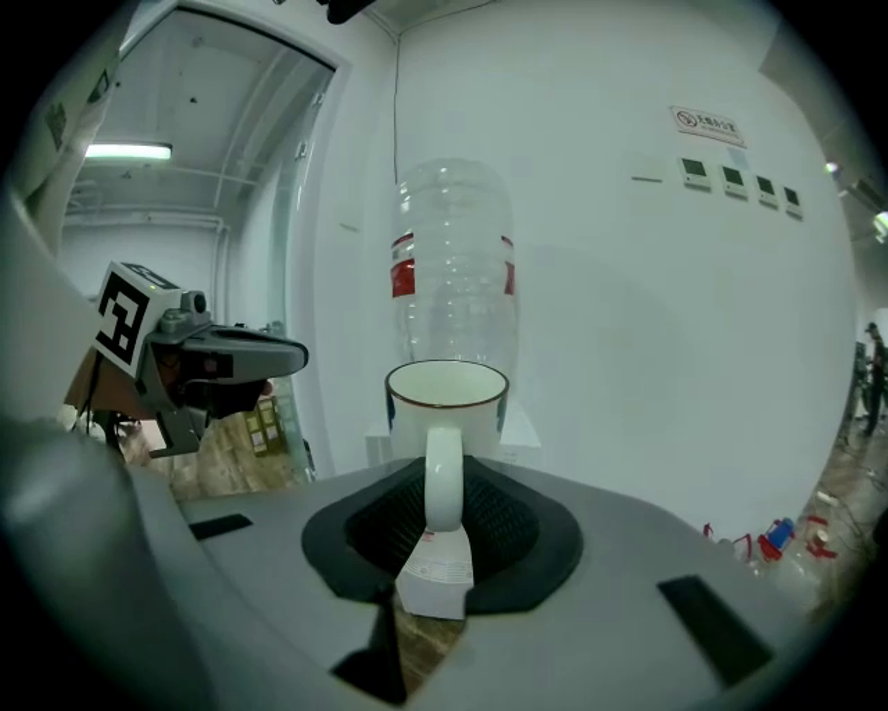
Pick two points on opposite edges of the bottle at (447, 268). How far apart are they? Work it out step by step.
Real size: about 20.9 cm
Opposite edges: (391, 268), (514, 268)
Size in pixels = 514 - 391 = 123 px
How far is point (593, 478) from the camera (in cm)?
46.9
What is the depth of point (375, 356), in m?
0.831
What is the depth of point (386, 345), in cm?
78.7
